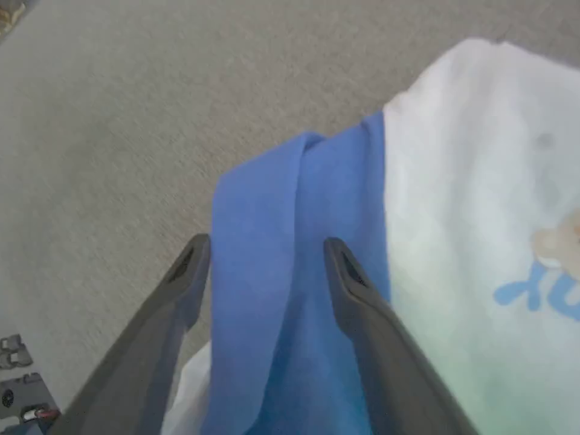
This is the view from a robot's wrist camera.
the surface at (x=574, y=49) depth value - 13 cm.
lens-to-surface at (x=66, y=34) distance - 19 cm.
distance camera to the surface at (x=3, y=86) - 19 cm.
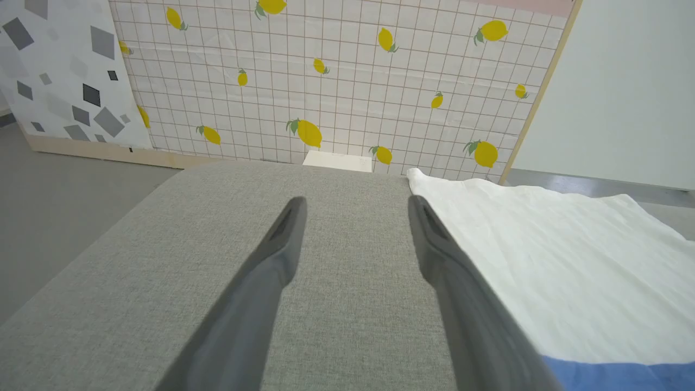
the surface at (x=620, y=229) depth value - 32 cm.
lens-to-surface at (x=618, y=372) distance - 17 cm.
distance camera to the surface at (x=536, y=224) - 32 cm.
